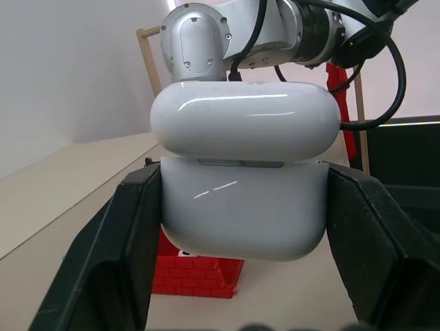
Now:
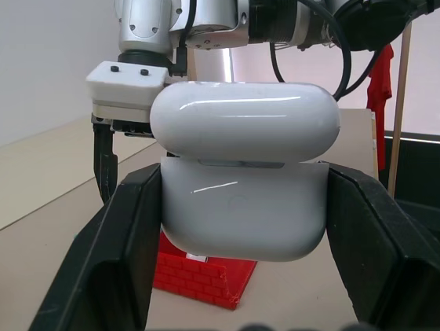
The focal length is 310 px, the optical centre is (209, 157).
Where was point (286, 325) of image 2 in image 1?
[281, 300]
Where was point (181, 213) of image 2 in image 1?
moved
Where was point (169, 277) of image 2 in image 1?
[165, 279]
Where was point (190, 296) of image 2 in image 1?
[188, 293]
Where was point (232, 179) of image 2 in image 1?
moved
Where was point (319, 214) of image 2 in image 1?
on the gripper
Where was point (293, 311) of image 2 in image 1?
[286, 287]
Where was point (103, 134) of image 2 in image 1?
moved
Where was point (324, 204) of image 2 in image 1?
on the gripper
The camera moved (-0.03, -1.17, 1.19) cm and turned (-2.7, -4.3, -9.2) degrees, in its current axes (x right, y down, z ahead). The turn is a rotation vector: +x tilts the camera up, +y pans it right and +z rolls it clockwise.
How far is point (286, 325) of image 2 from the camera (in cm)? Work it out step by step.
In image 1: (281, 300)
Lens distortion: small
With the camera's turn undone = (281, 300) rotated by (2.7, 4.3, 9.2) degrees = (281, 296)
Shift in y = 296 - 325 = -29 px
Pixels from centre = 296 - 157 = 139 px
Depth = (focal length * move down - pixels from centre * move ahead) / shift = (310 * (-1.17) - 139 * 1.19) / (-29) = (-362.7 - 165.41) / (-29) = -528.11 / (-29) = 18.2 cm
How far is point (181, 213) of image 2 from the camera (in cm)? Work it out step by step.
In image 1: it moved, so can't triangulate
Estimated depth: about 9.0 cm
